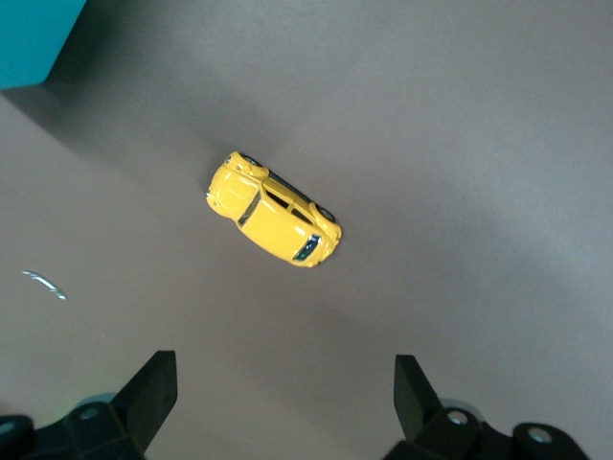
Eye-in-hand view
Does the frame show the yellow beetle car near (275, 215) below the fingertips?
no
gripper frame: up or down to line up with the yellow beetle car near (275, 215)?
up
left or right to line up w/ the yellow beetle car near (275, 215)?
left
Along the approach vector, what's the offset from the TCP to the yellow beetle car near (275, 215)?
4 in
